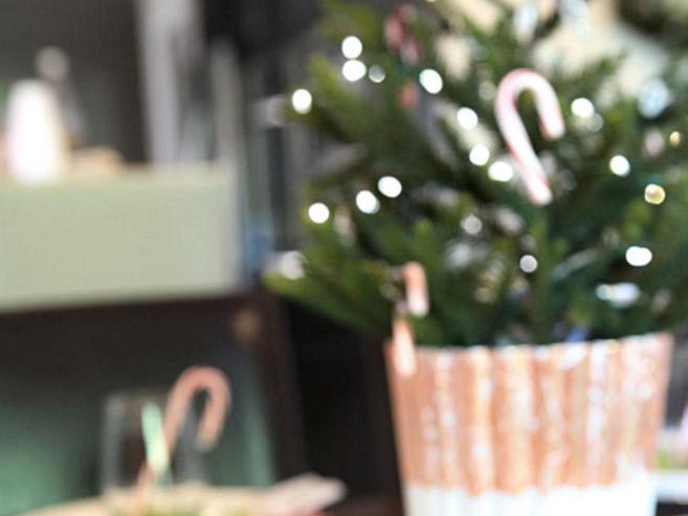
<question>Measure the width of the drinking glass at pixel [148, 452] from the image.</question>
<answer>0.09 meters</answer>
